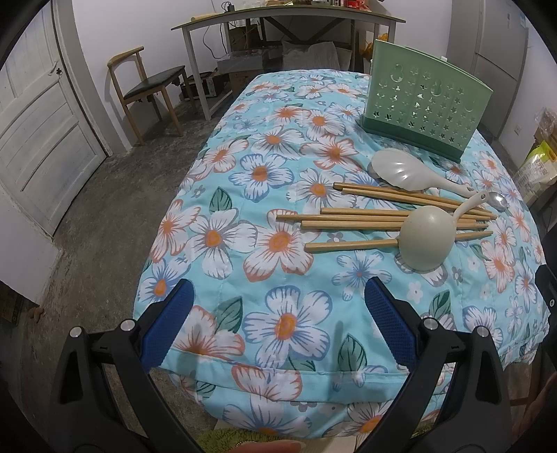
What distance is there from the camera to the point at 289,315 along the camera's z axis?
0.148 meters

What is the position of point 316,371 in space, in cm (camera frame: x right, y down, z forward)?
(2.6, 10.5, 12.2)

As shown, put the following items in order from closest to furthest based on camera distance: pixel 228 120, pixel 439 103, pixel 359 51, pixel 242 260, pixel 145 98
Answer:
pixel 242 260 → pixel 439 103 → pixel 228 120 → pixel 145 98 → pixel 359 51

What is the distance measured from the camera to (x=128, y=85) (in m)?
0.985

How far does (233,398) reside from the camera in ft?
0.393

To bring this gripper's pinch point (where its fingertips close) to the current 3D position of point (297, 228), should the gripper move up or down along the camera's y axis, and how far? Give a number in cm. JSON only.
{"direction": "up", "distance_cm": 2.9}

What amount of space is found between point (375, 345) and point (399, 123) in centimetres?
28.1

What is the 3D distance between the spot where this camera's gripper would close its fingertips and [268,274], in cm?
3.7

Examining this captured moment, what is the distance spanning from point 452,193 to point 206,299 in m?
0.298

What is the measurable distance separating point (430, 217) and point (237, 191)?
18.4cm

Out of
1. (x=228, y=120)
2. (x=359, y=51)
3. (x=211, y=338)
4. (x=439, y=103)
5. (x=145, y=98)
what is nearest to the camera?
(x=211, y=338)

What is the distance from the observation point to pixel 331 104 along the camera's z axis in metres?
0.307

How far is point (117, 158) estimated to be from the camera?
3.900 ft

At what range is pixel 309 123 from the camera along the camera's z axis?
26.2 cm

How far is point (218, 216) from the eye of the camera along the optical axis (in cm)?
19.8

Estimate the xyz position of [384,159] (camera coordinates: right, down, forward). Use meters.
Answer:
(0.119, -0.071, 0.216)

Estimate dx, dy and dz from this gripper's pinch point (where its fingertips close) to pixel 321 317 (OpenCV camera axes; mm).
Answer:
(31, 36, 14)

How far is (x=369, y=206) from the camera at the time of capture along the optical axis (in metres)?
0.199

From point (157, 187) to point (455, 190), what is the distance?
1139 mm

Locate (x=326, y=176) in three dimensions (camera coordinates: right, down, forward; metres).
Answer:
(0.049, -0.047, 0.218)

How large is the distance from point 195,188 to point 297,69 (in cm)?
140.3

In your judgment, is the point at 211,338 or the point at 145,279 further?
the point at 145,279

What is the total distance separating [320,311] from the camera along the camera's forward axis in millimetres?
147

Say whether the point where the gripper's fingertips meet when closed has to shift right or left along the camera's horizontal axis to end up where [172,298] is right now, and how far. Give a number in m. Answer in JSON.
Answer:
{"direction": "left", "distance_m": 0.050}

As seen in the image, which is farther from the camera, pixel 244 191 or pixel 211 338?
pixel 244 191

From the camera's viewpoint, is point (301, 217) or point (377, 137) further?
point (377, 137)

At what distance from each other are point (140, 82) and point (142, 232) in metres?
1.187
